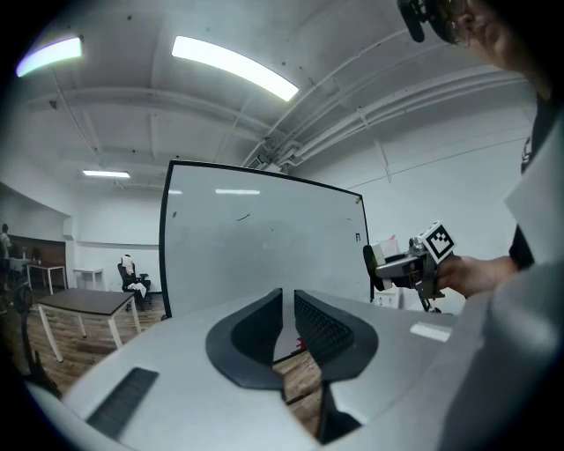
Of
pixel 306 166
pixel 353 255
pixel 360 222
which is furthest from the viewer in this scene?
pixel 306 166

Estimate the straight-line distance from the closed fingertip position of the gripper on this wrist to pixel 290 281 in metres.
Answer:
0.497

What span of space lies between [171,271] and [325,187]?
85.2cm

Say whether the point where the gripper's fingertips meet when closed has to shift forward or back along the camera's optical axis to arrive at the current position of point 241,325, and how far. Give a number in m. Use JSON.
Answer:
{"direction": "back", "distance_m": 0.049}

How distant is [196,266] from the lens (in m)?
0.405

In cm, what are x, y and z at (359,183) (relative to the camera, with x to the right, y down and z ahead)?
(114.0, -60.9, 179.6)

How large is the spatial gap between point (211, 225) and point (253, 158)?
266.9 cm

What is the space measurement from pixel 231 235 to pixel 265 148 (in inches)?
97.01

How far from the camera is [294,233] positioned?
616 mm

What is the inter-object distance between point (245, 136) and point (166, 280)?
2.614 m

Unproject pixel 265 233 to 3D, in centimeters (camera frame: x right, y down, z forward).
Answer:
(-7.6, 4.1, 54.9)

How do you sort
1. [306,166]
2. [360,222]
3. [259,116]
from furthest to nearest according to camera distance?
1. [306,166]
2. [259,116]
3. [360,222]

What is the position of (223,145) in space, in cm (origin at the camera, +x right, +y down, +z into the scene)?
(-132.5, -172.0, 252.4)

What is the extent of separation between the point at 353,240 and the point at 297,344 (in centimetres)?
70.5

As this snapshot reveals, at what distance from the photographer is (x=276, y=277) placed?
536 millimetres

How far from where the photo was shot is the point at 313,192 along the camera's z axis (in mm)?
716

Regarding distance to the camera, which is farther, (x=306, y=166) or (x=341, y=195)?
(x=306, y=166)

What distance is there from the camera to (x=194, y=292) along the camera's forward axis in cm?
38.5

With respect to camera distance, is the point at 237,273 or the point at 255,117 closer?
the point at 237,273

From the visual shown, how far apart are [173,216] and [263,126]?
7.855 ft

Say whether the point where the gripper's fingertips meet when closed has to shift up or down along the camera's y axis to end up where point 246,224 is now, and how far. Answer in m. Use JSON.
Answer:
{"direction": "up", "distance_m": 0.053}

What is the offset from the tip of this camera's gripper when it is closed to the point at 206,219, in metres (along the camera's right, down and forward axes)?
(-0.292, -0.069, 0.340)

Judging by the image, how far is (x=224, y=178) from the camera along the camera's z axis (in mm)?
502

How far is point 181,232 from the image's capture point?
0.402 metres

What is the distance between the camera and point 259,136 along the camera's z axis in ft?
7.562

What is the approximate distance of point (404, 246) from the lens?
1.281 m

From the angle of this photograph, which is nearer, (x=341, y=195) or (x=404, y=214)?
(x=341, y=195)
